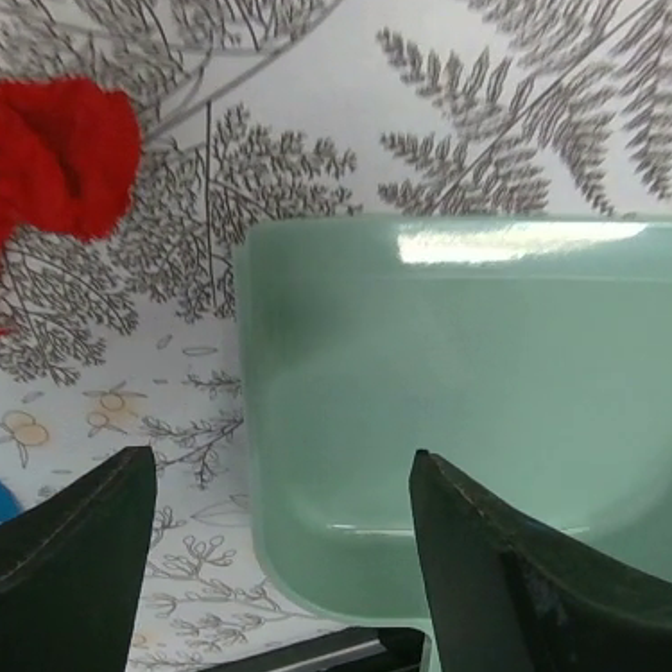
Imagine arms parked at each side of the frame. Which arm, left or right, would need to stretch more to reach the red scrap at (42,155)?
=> Right.
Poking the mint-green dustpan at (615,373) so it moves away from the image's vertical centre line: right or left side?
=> Left.
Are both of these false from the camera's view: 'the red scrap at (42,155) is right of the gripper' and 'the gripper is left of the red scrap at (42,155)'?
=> Yes.
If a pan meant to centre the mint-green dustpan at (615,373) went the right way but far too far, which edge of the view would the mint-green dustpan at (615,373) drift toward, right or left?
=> Left.
